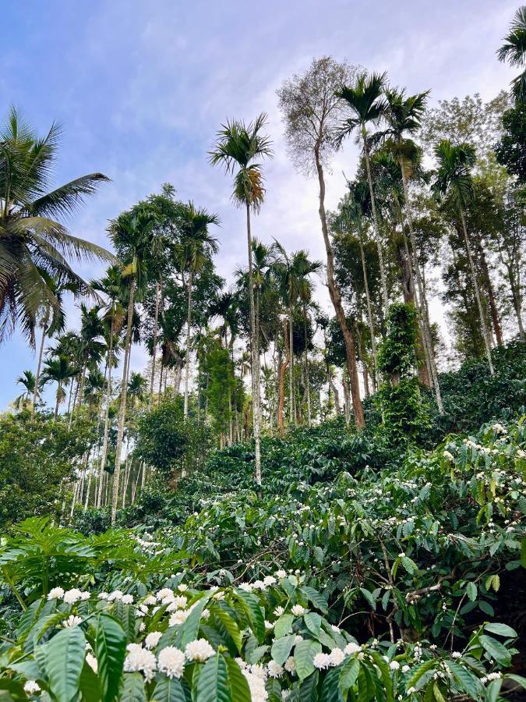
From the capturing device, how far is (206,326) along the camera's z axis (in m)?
20.9

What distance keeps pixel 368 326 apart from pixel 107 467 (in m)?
20.9

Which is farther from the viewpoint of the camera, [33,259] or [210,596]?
[33,259]

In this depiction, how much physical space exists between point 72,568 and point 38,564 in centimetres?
17

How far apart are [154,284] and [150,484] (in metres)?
10.3

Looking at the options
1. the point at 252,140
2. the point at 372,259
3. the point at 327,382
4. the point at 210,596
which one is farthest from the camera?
the point at 327,382

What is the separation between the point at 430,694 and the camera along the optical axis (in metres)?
1.18

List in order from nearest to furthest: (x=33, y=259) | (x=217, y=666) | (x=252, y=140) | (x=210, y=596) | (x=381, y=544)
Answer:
(x=217, y=666), (x=210, y=596), (x=381, y=544), (x=33, y=259), (x=252, y=140)

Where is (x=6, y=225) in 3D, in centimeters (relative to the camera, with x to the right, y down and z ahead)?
(-518, -254, 796)

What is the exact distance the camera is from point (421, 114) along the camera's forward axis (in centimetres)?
1181

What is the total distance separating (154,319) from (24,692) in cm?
1901

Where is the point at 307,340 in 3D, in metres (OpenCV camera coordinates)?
(2.46, -0.58, 21.86)

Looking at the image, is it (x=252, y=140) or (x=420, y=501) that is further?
(x=252, y=140)

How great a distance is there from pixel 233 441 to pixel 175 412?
13745mm

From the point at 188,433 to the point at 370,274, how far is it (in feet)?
39.9

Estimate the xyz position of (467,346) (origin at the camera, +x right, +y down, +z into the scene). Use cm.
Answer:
(1148, -24, 2209)

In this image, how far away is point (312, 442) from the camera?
34.7 feet

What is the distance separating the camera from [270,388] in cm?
2850

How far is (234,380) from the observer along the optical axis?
19766 mm

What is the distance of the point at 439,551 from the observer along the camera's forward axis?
2.74m

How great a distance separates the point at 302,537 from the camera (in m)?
2.74

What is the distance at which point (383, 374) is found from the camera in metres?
8.59

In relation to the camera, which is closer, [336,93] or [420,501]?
[420,501]
